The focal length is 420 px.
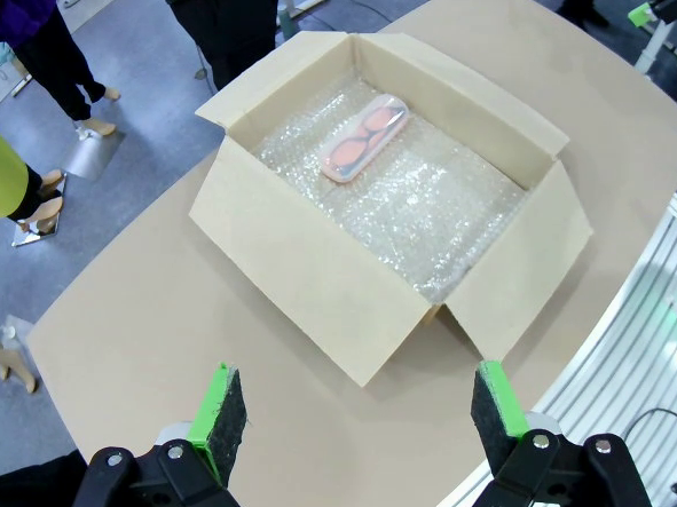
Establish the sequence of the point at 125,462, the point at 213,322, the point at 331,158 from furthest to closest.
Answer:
the point at 331,158
the point at 213,322
the point at 125,462

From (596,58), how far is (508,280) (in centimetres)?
57.5

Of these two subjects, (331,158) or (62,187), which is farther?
(62,187)

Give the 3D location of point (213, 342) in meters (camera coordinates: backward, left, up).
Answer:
(-0.525, 0.166, -0.118)

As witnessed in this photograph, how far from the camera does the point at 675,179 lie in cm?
54.8

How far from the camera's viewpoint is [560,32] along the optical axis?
0.684 metres

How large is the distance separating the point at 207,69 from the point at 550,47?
1.792m

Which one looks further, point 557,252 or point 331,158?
point 331,158

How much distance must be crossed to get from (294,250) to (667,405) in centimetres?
71.2

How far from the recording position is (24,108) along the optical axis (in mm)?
2090

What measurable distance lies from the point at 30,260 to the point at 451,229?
6.592ft

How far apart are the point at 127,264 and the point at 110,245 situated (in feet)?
0.175

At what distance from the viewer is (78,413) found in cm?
50.2

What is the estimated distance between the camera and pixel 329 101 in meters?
0.625

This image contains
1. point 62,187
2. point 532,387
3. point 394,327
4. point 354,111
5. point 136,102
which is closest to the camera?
point 394,327

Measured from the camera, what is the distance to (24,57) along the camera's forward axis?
123.6 cm

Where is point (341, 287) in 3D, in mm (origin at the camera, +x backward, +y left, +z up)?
(-459, -4, -38)

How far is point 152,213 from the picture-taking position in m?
0.608

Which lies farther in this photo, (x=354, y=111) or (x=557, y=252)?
(x=354, y=111)

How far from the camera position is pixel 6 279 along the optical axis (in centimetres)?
162.8

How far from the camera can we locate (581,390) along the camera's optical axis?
58.5 centimetres

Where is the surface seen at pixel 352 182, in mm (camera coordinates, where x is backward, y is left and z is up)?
(-580, -19, 100)

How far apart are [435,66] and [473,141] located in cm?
12.4
